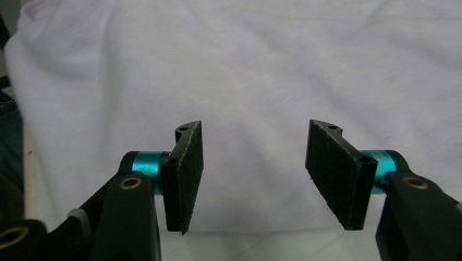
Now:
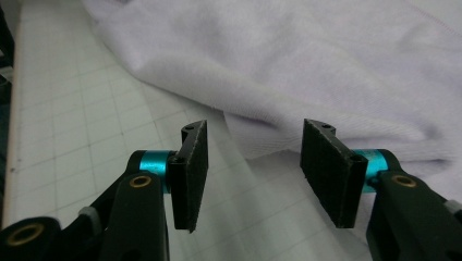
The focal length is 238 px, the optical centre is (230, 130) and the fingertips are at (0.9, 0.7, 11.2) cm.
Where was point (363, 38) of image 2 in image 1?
[335, 16]
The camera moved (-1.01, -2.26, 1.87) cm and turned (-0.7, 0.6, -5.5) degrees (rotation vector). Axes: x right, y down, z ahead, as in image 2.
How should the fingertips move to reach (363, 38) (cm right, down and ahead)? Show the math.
Same point in image 1: (335, 16)
Lens distortion: small
Corrected for the turn = (335, 16) rotated by (0.7, -0.6, 5.5) degrees = (343, 23)
Parallax in x = 343 - 363 = -20 px
Pixels from centre = 343 - 230 = 113 px
Depth = (focal length * move right - pixels from centre * move ahead) / parallax = (238 * (-1.01) - 113 * 1.87) / (-20) = (-240.38 - 211.31) / (-20) = -451.69 / (-20) = 22.6 cm
Right of the camera ≈ 12.8 cm
Down from the camera ≈ -8.8 cm
Offset = (right, down, depth) - fingertips = (12.8, -8.8, 22.6) - (0.9, 0.7, 11.2) = (11.9, -9.5, 11.4) cm
If I closed now, would that point be between the fingertips? no
